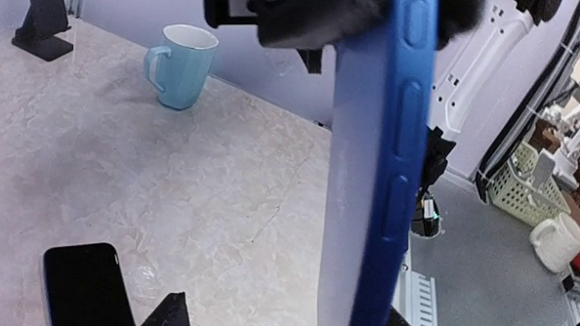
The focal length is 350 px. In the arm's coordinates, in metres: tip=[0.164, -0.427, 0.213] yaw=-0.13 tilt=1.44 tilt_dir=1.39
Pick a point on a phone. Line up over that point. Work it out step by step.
Phone: at (93, 322)
Going straight down, the gripper lands at: (272, 307)
Gap right in the picture ≈ -0.086 m
Gap up in the picture ≈ 0.057 m, after correcting for the viewing angle (in raw pixels, the point is below the landing spot)
Picture right, in the arm's axes = (cos(yaw), sin(yaw)) = (cos(-0.13), sin(-0.13)) = (0.992, -0.130)
Picture up, in the arm's axes = (-sin(yaw), cos(yaw)) = (0.130, 0.992)
Move = gap right · picture right + gap up · picture up = -0.086 · (0.992, -0.130) + 0.057 · (0.130, 0.992) = (-0.078, 0.068) m
New position = tip + move = (0.164, -0.427) + (-0.078, 0.068) = (0.086, -0.359) m
Length of the move = √((-0.078)² + 0.068²) = 0.103 m
Already lined up (within 0.02 m)? 0.103 ≥ 0.02, so no
